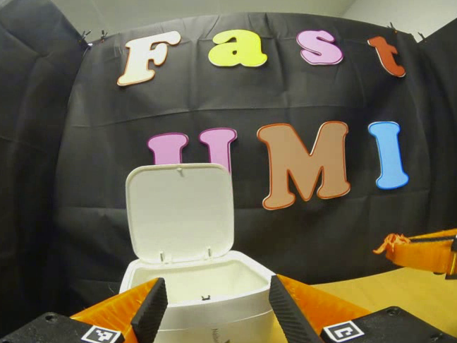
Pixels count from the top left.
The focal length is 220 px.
**Question:** What distance separates the white bin at pixel x=190, y=236 from the camera (cm)?
**Answer:** 39.0 cm

**Question:** How much is the width of the lid at pixel x=177, y=193 (cm)?
**Answer:** 19.2 cm

